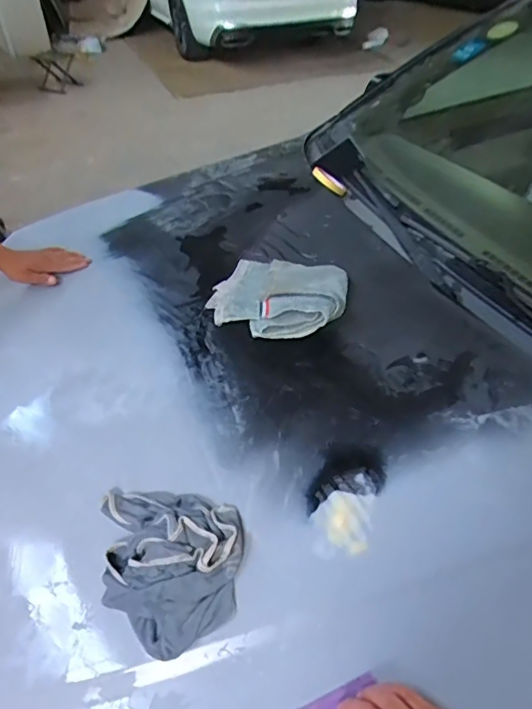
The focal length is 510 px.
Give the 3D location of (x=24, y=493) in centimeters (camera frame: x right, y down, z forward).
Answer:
(-34.0, 19.6, 71.3)

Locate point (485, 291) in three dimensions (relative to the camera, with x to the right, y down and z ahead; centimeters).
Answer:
(40.9, -11.8, 94.1)

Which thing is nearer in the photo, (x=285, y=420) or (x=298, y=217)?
(x=285, y=420)

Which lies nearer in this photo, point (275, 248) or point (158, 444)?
point (158, 444)

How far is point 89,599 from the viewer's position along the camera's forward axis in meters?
0.62

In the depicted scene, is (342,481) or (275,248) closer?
(342,481)

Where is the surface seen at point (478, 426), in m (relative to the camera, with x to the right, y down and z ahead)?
(0.301, 0.102, 0.715)

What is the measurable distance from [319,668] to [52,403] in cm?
53.9

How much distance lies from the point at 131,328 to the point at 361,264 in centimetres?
45.0

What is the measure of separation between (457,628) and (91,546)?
0.46 metres

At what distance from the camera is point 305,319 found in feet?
2.74

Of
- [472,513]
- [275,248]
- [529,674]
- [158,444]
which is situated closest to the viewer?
[529,674]

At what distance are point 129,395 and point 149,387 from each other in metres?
0.03

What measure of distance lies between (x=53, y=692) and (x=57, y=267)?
2.539 feet

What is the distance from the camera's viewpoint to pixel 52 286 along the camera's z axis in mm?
1041

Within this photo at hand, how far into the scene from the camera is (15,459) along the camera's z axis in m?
0.75

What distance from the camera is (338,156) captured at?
51.02 inches

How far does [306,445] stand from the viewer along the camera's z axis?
0.71 metres

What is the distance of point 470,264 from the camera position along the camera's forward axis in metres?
1.01

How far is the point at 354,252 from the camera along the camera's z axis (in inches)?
39.54

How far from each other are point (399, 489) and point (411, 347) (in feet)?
0.81

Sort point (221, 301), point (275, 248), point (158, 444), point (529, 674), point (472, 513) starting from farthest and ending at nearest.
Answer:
point (275, 248) > point (221, 301) > point (158, 444) > point (472, 513) > point (529, 674)

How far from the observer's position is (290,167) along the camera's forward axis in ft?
4.45
